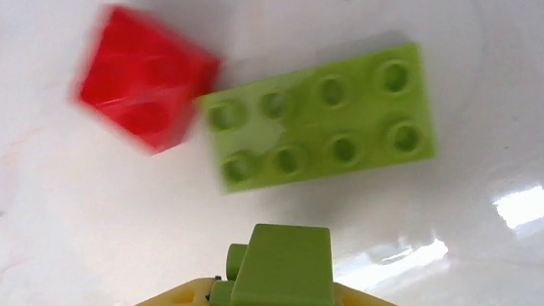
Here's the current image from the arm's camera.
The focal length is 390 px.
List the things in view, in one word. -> Blocks
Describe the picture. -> A red block and a green studded brick lie on a shiny pale surface, with a green-tipped gripper at the bottom edge.
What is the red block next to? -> The red block is next to a green brick with round studs.
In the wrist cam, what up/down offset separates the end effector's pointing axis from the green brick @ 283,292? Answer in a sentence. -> From the hand camera's perspective, the green brick @ 283,292 is offset from the gripper centerline by 0.9 inches up.
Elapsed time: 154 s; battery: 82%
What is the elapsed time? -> The elapsed time is 154 s.
